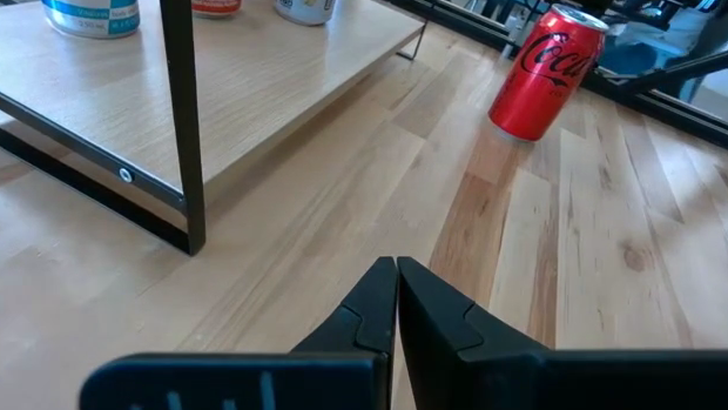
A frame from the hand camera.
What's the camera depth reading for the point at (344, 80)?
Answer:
298 millimetres.
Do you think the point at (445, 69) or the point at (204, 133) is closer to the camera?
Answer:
The point at (204, 133).
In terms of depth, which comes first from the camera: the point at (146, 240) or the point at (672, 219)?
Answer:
The point at (146, 240).
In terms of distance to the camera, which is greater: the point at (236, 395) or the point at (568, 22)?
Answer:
The point at (568, 22).
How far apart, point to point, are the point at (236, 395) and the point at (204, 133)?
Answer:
192 millimetres.
